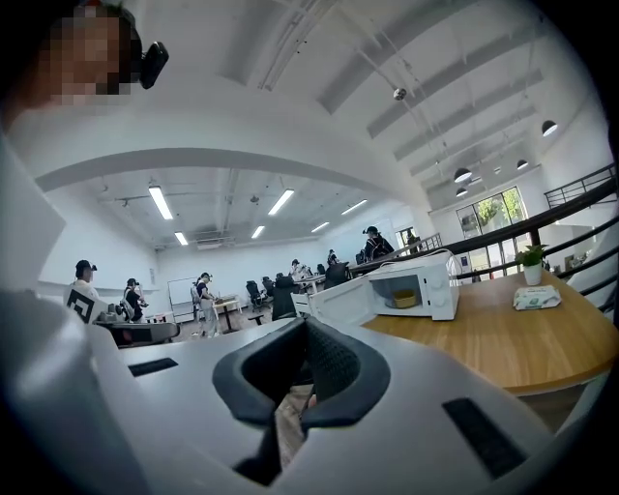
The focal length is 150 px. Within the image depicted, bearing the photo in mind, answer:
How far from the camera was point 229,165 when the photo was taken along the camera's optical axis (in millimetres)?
1150

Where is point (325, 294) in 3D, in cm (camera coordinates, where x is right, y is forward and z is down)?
(8.5, 67.6, 23.5)

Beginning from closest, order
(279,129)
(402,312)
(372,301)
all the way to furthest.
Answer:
(402,312), (372,301), (279,129)

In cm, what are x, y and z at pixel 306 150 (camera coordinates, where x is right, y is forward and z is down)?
(-1.6, 149.2, -107.6)

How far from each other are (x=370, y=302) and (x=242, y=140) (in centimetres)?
159.9

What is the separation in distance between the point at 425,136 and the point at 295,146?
433.2cm

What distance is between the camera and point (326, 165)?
1.612 m

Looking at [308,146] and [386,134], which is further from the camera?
[386,134]

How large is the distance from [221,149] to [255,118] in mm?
642

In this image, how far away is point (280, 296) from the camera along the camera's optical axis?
6.880 feet

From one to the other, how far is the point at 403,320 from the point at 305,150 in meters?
1.767

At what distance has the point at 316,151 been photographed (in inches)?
62.80

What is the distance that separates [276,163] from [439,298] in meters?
1.585

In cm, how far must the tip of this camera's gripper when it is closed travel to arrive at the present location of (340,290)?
66.1

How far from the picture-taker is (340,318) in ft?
2.250

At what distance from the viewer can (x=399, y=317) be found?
0.663 metres

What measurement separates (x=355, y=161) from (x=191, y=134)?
216.4 centimetres

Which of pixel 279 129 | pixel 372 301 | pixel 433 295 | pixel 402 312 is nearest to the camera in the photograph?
pixel 433 295

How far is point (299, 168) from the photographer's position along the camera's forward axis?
58.54 inches

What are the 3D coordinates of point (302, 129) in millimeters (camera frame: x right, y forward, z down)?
(-67, 1572, -1473)

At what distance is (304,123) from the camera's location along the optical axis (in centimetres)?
163.6

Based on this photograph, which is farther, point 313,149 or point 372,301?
point 313,149

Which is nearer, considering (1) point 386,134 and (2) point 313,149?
(2) point 313,149

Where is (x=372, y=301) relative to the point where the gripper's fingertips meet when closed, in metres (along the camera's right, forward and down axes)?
(0.391, 0.684, 0.277)

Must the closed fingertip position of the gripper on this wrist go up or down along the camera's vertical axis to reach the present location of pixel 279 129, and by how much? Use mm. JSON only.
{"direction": "up", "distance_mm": 1333}

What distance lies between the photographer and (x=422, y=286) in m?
0.558
